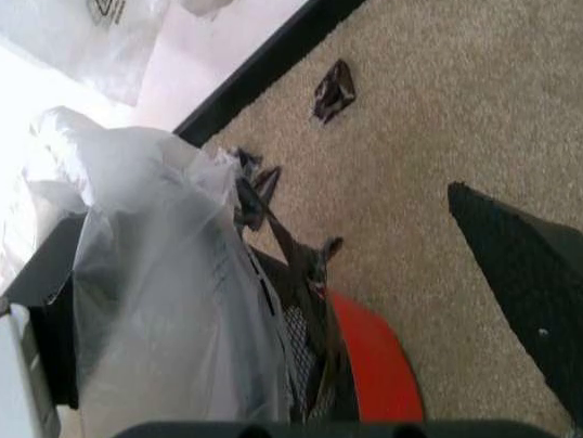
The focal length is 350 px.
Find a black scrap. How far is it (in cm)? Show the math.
Location: (334, 93)
Edges: (321, 81), (348, 104)
Span in the image = sqrt((348 - 321)^2 + (104 - 81)^2) = 35 px
Real span ≈ 4.4 cm
Depth = focal length * real span / span in the image = 350 * 4.4 / 35 = 44.0 cm
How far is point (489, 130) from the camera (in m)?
0.318
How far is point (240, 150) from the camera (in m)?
0.507
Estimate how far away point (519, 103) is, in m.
0.308
